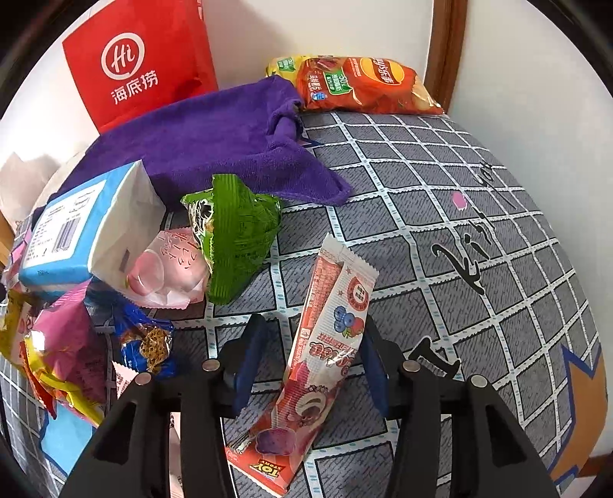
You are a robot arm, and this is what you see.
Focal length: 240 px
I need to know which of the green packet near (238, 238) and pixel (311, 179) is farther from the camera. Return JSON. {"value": "pixel (311, 179)"}
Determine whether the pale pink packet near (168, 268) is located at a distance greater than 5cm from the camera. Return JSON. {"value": true}
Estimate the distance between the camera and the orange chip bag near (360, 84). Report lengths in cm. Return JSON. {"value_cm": 23.0}
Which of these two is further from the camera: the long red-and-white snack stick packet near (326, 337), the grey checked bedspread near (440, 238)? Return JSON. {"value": "grey checked bedspread"}
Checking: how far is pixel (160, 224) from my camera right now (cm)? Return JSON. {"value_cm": 16.0}
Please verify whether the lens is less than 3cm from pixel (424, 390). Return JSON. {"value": false}
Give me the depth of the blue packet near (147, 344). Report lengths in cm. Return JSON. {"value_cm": 9.3}
